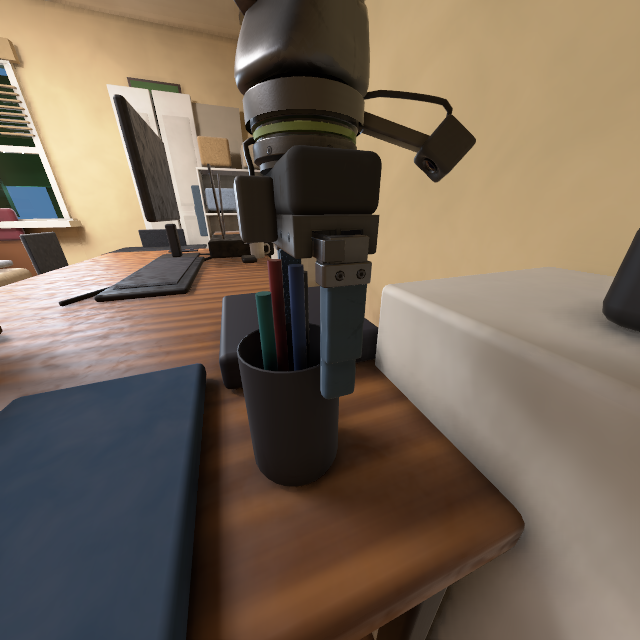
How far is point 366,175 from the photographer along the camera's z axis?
11.4 centimetres

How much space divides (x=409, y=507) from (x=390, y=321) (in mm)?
213

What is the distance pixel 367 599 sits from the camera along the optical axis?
0.528ft

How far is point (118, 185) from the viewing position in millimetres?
2665

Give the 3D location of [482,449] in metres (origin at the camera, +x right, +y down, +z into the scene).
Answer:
(0.157, 0.125, 0.233)

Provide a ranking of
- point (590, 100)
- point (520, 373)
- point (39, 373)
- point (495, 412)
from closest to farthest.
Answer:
point (520, 373), point (495, 412), point (39, 373), point (590, 100)

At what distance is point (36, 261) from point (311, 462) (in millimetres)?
3128

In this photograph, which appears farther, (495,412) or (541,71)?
(541,71)

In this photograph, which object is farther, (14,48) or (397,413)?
(14,48)

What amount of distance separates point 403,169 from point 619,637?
3.508 ft

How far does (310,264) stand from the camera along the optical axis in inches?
59.29

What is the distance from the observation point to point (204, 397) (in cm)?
32.2

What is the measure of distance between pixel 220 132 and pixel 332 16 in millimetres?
3484

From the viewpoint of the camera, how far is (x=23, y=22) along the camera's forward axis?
6.810 feet

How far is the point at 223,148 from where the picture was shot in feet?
8.154

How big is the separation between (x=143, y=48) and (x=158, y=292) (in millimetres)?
3258

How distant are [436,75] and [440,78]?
2.3 cm

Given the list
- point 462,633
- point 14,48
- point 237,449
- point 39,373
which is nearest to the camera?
point 237,449

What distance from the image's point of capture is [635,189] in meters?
0.398

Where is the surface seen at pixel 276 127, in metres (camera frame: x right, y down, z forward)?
(-0.022, -0.098, 0.123)

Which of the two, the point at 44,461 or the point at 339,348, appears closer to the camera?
the point at 339,348

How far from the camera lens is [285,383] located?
177 millimetres

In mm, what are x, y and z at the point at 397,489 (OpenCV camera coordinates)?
(72, 157, 224)
